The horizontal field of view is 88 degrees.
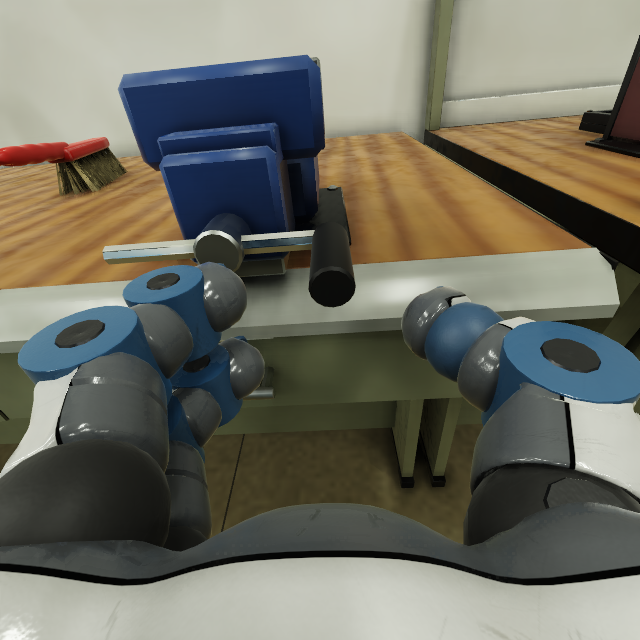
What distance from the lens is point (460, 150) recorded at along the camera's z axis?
0.557 metres

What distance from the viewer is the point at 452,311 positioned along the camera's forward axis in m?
0.094

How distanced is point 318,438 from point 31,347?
1.038 meters

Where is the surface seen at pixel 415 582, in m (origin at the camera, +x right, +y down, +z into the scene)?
(0.008, 0.023, 0.029)

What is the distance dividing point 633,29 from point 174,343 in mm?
1054

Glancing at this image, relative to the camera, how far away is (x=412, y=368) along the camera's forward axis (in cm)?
30.4

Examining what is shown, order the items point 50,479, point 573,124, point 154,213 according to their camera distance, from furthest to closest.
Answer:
point 573,124 > point 154,213 > point 50,479

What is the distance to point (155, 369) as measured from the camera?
0.079 m

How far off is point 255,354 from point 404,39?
2.710ft

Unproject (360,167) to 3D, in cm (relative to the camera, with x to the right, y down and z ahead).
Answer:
(5.9, -22.2, 48.1)

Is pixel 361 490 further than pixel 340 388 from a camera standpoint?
Yes

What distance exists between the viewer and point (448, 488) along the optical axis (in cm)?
88.1

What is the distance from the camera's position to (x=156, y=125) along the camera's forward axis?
0.602 feet

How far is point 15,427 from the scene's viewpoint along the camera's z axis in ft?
3.192

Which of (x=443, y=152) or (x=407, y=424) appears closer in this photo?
(x=443, y=152)

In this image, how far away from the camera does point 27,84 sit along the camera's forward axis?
72.0 centimetres

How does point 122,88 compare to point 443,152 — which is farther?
point 443,152

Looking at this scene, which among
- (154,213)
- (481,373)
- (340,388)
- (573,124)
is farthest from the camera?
(573,124)

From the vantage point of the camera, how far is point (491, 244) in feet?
0.775

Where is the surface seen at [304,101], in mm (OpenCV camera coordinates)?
(-8, -117, 176)

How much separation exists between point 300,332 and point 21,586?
0.616 ft

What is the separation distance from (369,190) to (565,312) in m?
0.243

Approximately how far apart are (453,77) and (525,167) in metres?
0.450
